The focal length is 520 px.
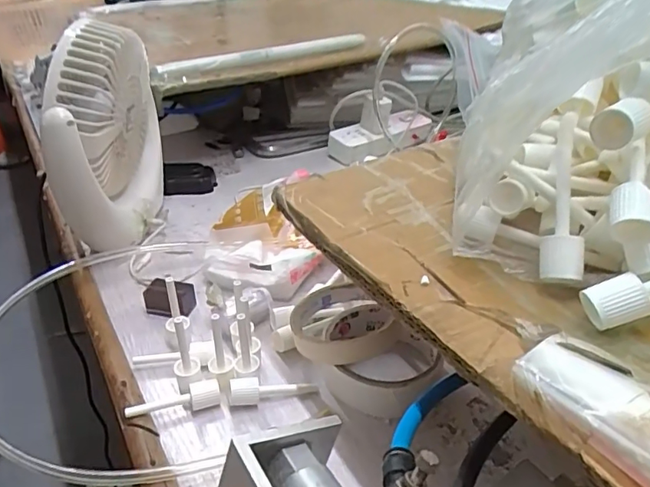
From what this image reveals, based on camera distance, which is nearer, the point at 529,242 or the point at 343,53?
the point at 529,242

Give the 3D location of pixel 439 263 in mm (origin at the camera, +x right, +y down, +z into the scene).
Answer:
(59, 10, 280)

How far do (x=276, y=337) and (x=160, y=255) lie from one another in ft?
0.613

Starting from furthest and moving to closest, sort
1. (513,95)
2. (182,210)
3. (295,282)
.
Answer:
1. (182,210)
2. (295,282)
3. (513,95)

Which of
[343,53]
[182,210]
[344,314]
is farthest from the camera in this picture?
[343,53]

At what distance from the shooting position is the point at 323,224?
32.2cm

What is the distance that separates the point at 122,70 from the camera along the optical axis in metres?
0.477

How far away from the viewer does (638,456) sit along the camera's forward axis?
166 mm

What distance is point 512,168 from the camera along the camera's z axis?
0.890 feet

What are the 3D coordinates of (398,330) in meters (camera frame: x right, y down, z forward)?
(0.050, 0.060, 0.364)

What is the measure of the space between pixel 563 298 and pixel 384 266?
0.087 m

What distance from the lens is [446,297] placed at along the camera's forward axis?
255 millimetres

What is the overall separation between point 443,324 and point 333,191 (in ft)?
0.491

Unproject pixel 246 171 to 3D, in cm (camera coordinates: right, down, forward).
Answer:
(-10.9, -10.0, 71.9)

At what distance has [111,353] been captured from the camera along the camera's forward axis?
400mm

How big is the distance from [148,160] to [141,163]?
0.038 ft

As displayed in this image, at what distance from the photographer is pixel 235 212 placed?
0.508 m

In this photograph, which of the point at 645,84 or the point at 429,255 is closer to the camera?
the point at 645,84

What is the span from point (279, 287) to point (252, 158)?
0.326m

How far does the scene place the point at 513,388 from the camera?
20.2 centimetres

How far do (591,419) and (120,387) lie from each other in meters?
0.309

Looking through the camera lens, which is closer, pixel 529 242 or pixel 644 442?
pixel 644 442

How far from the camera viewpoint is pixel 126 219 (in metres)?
0.542
